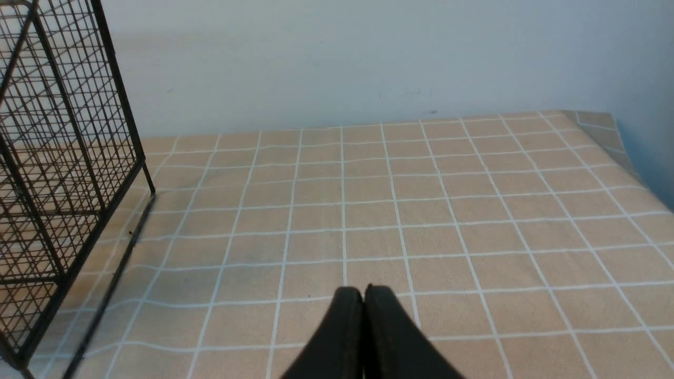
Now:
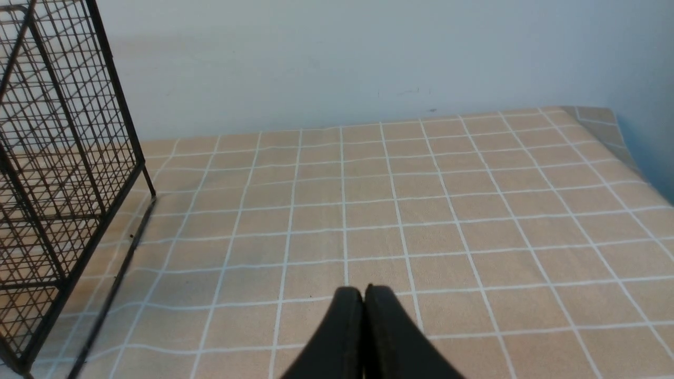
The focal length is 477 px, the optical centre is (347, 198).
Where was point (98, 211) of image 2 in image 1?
[97, 208]
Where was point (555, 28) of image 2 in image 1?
[557, 32]
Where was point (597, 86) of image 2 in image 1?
[598, 90]
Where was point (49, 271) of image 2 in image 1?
[48, 267]
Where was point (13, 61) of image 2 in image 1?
[16, 55]
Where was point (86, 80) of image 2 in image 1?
[88, 76]
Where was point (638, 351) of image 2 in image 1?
[635, 355]
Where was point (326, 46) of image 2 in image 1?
[328, 46]
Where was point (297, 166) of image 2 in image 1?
[297, 165]
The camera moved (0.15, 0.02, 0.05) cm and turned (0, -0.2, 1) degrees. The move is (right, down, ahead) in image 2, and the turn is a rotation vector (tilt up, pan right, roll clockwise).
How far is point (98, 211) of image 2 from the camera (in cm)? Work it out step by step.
In image 1: (97, 208)
Lens distortion: small
With the camera's turn undone = (97, 208) rotated by (0, 0.2, -1) degrees = (99, 212)
Parallax in x = 99 − 98 = 1 px, too small to triangulate
Depth ≈ 46.5 cm
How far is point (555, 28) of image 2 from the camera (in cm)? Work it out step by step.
In image 1: (557, 32)
Lens distortion: small
With the camera's turn undone = (557, 32) rotated by (0, 0.2, -1) degrees = (556, 28)
Parallax in x = 556 − 555 = 1 px, too small to triangulate
Depth ≈ 56.8 cm
